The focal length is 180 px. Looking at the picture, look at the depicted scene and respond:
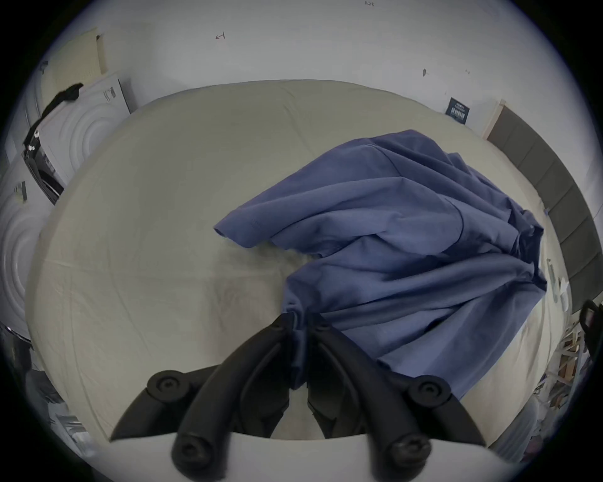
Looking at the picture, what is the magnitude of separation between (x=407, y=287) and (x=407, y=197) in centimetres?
7.6

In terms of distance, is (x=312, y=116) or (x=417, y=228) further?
(x=312, y=116)

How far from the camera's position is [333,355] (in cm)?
6.7

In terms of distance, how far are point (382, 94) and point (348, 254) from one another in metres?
0.721

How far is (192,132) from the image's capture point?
23.6 cm

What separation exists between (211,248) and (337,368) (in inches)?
4.66

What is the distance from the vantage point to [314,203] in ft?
0.407

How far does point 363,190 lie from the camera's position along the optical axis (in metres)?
0.129

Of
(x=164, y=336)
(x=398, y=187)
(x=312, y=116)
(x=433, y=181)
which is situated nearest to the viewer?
(x=164, y=336)

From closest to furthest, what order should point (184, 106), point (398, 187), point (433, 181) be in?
point (398, 187) → point (433, 181) → point (184, 106)

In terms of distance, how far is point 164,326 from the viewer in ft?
0.308

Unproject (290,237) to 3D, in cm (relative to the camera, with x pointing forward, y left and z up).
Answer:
(12.7, 0.9, 0.3)

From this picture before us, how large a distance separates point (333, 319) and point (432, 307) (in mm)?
79

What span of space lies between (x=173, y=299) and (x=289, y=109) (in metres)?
0.352

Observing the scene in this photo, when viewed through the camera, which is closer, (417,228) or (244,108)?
(417,228)

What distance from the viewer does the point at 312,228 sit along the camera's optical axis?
12.5 centimetres

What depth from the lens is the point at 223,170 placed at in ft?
0.574

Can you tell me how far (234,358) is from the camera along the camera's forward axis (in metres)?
0.061

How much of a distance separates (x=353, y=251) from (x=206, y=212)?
129mm

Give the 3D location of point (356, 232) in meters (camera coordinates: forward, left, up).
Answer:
(0.121, -0.039, 0.007)

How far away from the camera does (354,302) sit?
4.56 inches

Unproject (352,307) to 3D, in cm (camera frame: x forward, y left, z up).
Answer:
(11.5, -3.5, -4.5)

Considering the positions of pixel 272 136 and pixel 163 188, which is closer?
pixel 163 188
